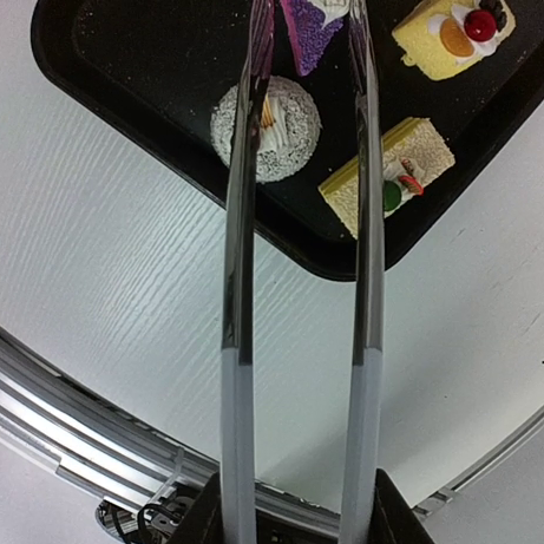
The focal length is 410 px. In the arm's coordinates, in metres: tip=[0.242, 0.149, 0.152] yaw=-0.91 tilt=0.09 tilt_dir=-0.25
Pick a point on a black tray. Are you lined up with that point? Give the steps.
Black tray: at (151, 64)
Spot straight below the gripper: (279, 266)
Error right in the picture: about -0.066 m
Error up in the picture: about 0.119 m
Picture right, in the arm's axes = (cos(yaw), sin(yaw)) = (cos(-0.91), sin(-0.91)) = (0.614, -0.790)
Picture up, in the arm's axes = (-sin(yaw), cos(yaw)) = (0.790, 0.614)
Move = error right * picture right + error up * picture up = -0.066 * (0.614, -0.790) + 0.119 * (0.790, 0.614) = (0.053, 0.125) m
Goal = tip + move = (0.242, 0.149) + (0.053, 0.125) = (0.295, 0.274) m
Length of the move = sqrt(0.053^2 + 0.125^2) = 0.136 m
Lined up (within 0.02 m)? 0.136 >= 0.02, so no
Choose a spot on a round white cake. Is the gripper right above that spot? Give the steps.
Round white cake: at (288, 142)
Spot straight below the gripper: (279, 266)
Error right in the picture: about 0.006 m
Error up in the picture: about 0.074 m
Picture right, in the arm's axes = (cos(yaw), sin(yaw)) = (cos(-0.91), sin(-0.91)) = (0.614, -0.790)
Picture up, in the arm's axes = (-sin(yaw), cos(yaw)) = (0.790, 0.614)
Move = error right * picture right + error up * picture up = 0.006 * (0.614, -0.790) + 0.074 * (0.790, 0.614) = (0.062, 0.041) m
Goal = tip + move = (0.242, 0.149) + (0.062, 0.041) = (0.304, 0.190) m
Length of the move = sqrt(0.062^2 + 0.041^2) = 0.074 m
Lined up (within 0.02 m)? 0.074 >= 0.02, so no
